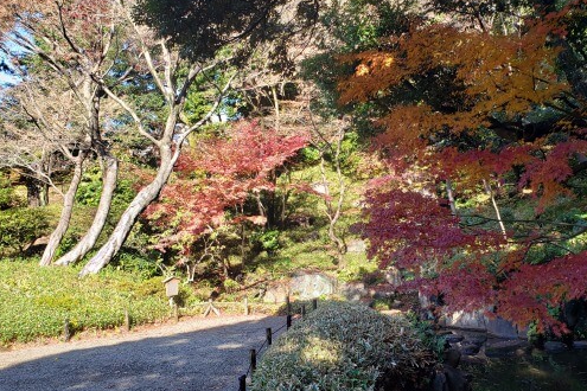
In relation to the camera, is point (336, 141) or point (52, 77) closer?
point (52, 77)

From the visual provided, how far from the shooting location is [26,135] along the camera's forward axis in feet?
48.4

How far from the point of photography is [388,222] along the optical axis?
19.0ft

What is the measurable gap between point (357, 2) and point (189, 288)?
9.38 meters

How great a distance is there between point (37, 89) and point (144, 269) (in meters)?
5.98

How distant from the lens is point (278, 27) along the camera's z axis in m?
7.29

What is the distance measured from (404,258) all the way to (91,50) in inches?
439

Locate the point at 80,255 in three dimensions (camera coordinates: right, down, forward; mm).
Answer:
(-5825, 1640, 13662)

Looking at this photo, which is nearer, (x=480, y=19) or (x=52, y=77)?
(x=480, y=19)

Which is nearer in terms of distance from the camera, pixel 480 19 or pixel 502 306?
pixel 502 306

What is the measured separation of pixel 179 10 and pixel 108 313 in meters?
7.40

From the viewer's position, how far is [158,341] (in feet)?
31.9

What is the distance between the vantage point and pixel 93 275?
1279 centimetres

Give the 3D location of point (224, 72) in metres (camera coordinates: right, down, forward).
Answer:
(-2.11, -3.79, 15.16)

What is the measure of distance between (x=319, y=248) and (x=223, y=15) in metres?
12.0

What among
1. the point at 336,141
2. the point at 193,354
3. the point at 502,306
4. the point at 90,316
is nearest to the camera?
the point at 502,306

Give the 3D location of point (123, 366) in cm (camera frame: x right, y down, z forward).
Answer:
(-261, 264, 765)

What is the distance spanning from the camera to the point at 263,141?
50.4 ft

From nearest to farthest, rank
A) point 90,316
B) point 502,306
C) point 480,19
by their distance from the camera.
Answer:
1. point 502,306
2. point 480,19
3. point 90,316

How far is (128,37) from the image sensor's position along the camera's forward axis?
13575 mm

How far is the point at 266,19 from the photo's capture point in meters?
6.39

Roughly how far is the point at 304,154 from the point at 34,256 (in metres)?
10.5

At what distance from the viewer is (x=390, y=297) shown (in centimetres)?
1346
